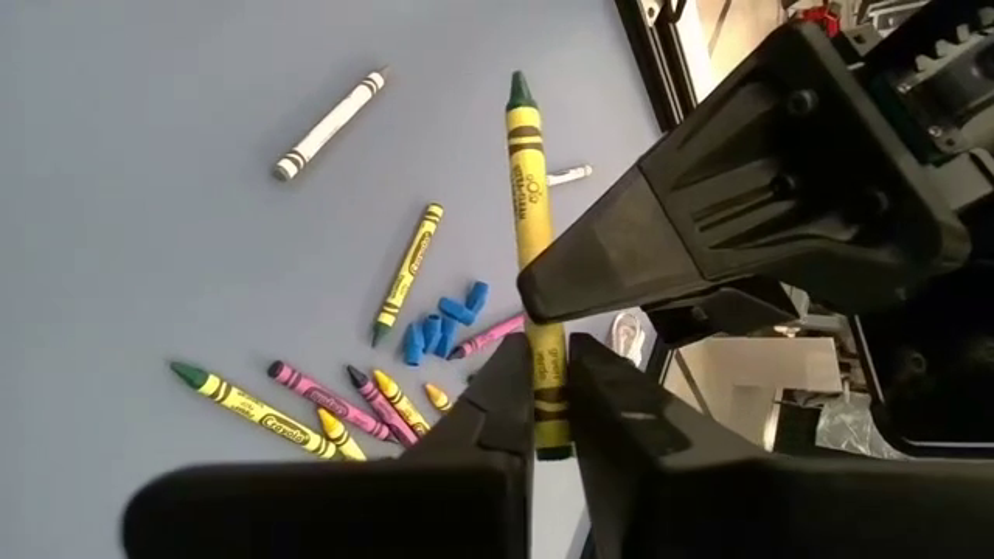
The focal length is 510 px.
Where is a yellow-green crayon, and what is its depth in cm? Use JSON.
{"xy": [412, 261], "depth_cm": 29.1}
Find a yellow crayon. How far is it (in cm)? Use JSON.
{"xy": [339, 437], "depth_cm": 25.7}
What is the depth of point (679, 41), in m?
0.544
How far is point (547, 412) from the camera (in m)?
0.097
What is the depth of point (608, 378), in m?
0.082
